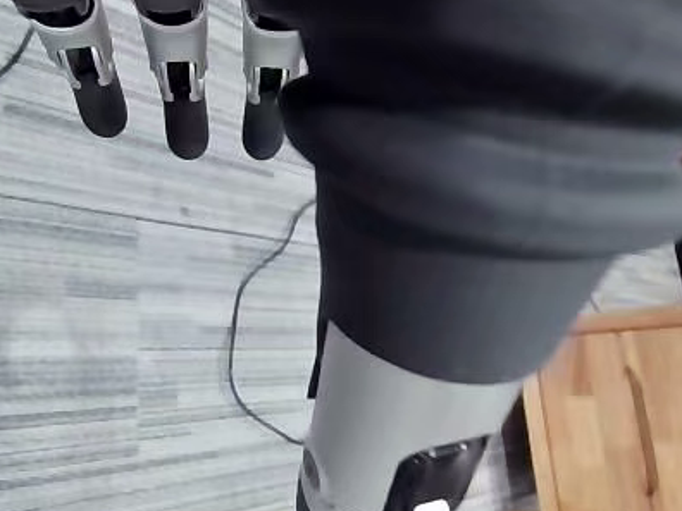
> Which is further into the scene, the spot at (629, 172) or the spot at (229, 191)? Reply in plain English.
The spot at (229, 191) sits farther back.
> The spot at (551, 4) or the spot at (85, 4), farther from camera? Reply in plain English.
The spot at (85, 4), I'd say.
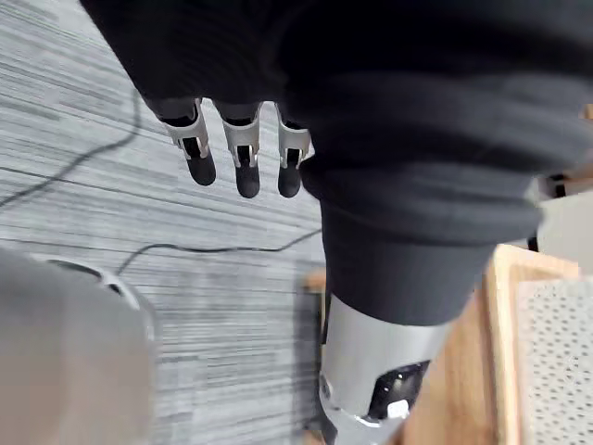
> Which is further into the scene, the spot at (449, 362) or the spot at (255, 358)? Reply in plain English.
The spot at (255, 358) sits farther back.
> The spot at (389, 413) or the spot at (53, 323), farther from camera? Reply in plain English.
The spot at (53, 323), I'd say.
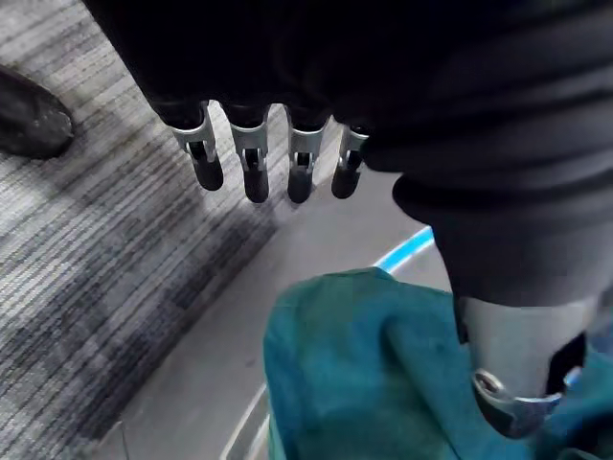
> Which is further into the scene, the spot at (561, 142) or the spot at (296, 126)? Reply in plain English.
The spot at (296, 126) sits farther back.
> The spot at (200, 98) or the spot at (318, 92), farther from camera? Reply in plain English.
The spot at (200, 98), I'd say.
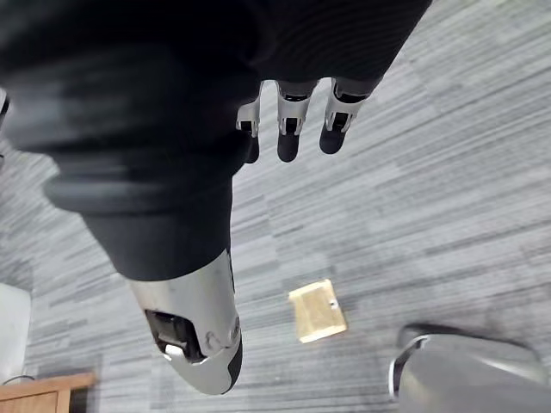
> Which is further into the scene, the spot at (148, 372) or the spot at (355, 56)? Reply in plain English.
The spot at (148, 372) sits farther back.
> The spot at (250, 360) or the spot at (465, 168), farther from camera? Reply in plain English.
The spot at (250, 360), I'd say.
